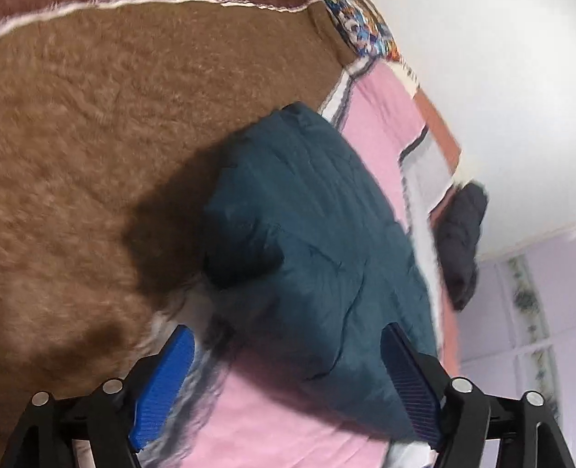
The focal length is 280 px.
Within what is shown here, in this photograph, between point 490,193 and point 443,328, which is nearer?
point 443,328

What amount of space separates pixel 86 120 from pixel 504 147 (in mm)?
1924

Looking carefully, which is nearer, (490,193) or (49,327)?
(49,327)

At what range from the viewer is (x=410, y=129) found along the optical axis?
1114 mm

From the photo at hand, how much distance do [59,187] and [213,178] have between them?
129 mm

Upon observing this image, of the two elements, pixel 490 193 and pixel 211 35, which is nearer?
pixel 211 35

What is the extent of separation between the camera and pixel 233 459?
0.158 m

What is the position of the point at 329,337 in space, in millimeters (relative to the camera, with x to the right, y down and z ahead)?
(25, 61, 161)

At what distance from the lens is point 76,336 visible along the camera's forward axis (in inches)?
4.60

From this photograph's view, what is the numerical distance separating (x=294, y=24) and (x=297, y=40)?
0.389 feet

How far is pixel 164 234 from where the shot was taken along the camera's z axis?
182 millimetres

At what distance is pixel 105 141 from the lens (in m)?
0.163

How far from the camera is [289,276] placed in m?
0.150

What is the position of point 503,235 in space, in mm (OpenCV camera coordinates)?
(1607, -23, 1694)

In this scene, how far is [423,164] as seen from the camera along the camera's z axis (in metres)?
1.186

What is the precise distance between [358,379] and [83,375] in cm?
17.6

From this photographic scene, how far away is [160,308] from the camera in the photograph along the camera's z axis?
163 millimetres

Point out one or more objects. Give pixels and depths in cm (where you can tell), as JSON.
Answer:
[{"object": "teal garment", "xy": [313, 241]}, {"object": "bed", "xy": [272, 461], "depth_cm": 18.1}]
